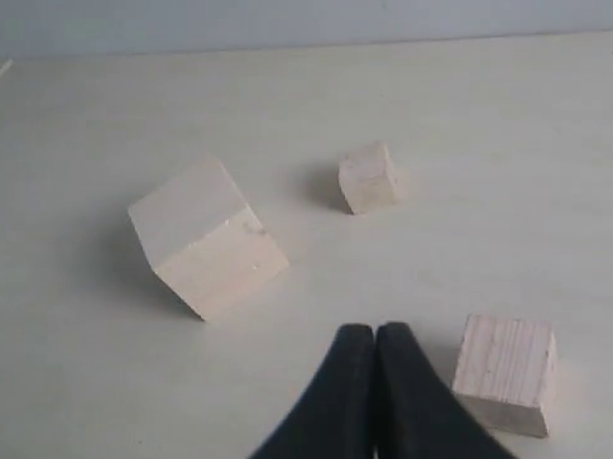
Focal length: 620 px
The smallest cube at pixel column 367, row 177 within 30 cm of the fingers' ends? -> No
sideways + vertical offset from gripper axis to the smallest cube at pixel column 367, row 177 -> Right: 0.3 cm, down: 8.4 cm
